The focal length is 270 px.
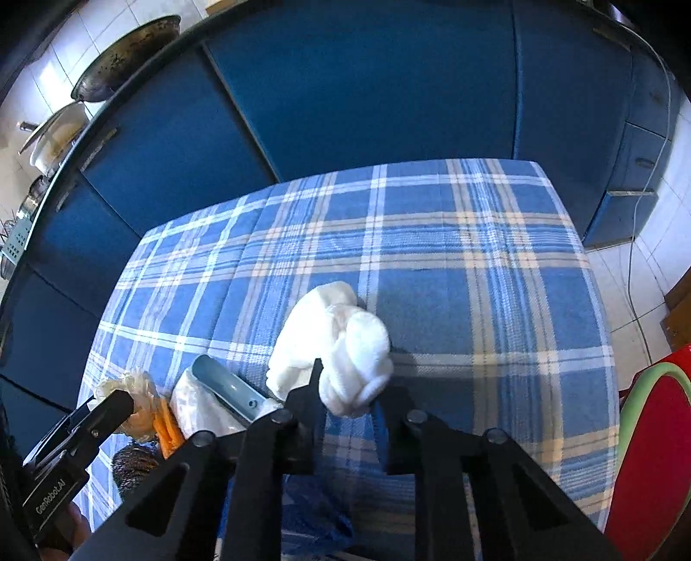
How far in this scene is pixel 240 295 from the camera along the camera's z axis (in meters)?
0.193

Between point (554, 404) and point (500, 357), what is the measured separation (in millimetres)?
42

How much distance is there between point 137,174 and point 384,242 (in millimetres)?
506

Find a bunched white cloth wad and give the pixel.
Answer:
(337, 336)

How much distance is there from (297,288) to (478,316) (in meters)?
0.118

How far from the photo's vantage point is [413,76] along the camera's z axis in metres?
0.278

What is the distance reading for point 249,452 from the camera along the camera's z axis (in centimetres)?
6.0

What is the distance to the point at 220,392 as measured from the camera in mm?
138

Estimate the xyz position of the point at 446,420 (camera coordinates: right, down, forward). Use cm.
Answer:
(4.9, 5.9, 11.3)

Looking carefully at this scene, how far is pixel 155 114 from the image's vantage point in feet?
0.873

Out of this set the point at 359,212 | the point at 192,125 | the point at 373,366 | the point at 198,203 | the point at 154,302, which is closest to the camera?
the point at 373,366

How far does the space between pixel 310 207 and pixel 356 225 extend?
54mm

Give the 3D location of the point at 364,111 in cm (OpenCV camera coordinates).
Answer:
(2.7, -28.9, 33.1)

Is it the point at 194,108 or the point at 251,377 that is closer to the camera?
the point at 251,377

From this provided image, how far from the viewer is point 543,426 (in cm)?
9.3

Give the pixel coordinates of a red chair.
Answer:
(656, 453)

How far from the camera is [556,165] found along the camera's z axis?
1.277 feet

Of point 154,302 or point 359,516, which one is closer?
point 359,516

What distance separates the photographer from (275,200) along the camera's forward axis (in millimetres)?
243
